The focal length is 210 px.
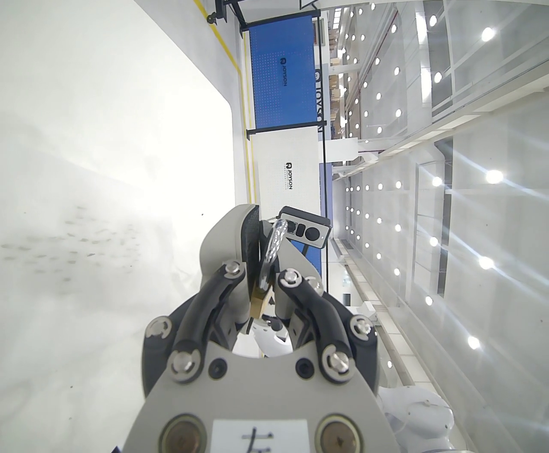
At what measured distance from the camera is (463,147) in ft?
10.965

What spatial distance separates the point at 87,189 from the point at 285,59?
3.359 meters

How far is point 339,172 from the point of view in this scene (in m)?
6.279

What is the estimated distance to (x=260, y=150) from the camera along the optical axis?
9.818 ft

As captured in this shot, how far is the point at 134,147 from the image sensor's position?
0.271 metres

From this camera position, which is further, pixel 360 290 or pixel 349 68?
pixel 360 290

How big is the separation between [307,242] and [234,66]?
305.0cm

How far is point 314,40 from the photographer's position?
8.477 ft

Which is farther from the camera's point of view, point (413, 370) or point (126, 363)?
point (413, 370)

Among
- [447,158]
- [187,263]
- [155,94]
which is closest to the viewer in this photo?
[155,94]

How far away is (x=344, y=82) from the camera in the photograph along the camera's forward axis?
565.0 centimetres

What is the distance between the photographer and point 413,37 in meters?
3.605

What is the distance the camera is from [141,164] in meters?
0.283

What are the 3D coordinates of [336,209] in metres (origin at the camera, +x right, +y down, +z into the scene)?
(2.313, -0.571, 6.774)

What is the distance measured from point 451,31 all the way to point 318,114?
295.6 centimetres

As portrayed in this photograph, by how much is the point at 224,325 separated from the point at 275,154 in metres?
3.065

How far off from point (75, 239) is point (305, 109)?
10.272 feet

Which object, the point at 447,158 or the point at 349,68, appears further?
the point at 349,68

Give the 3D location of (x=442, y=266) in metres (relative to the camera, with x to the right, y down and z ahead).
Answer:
(3.573, 0.809, 4.007)

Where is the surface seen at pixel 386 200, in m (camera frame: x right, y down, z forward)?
(3.296, -0.701, 5.601)

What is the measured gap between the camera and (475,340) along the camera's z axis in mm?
3239

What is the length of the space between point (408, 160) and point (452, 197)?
4.697ft

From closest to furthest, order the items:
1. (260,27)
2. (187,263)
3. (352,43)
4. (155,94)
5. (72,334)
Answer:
1. (72,334)
2. (155,94)
3. (187,263)
4. (260,27)
5. (352,43)
